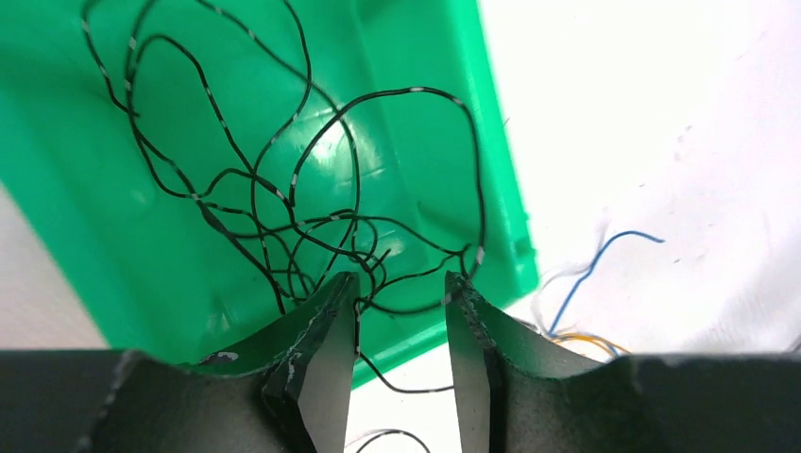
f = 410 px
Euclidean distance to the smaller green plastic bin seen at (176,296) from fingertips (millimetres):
97
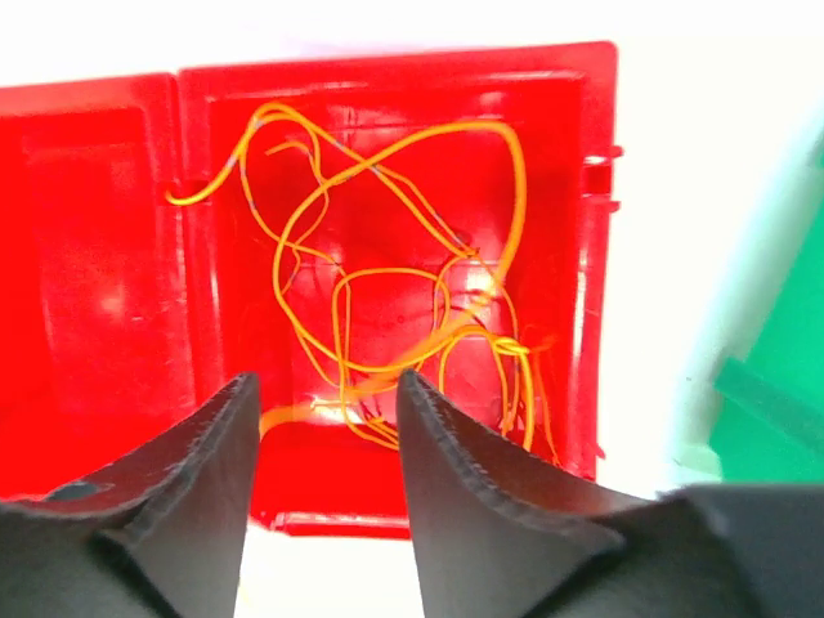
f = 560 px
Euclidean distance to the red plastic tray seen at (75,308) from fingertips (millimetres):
162
